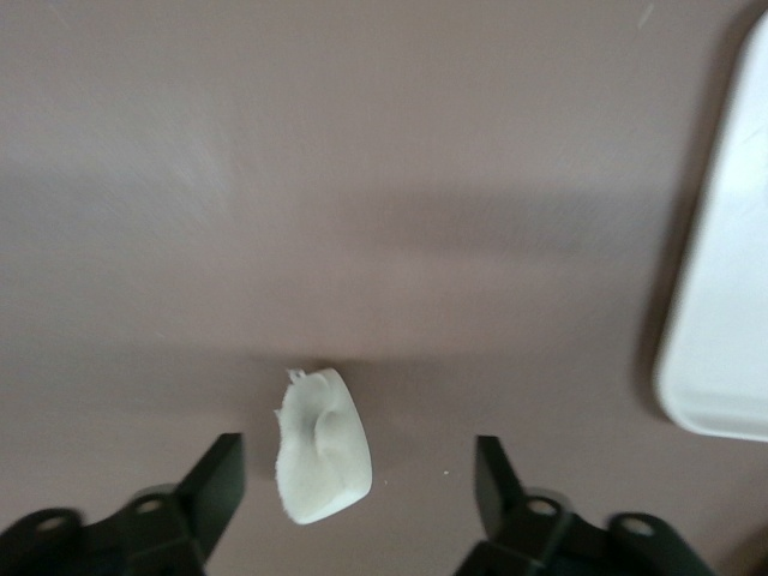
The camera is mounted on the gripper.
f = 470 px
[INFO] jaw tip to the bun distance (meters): 0.054
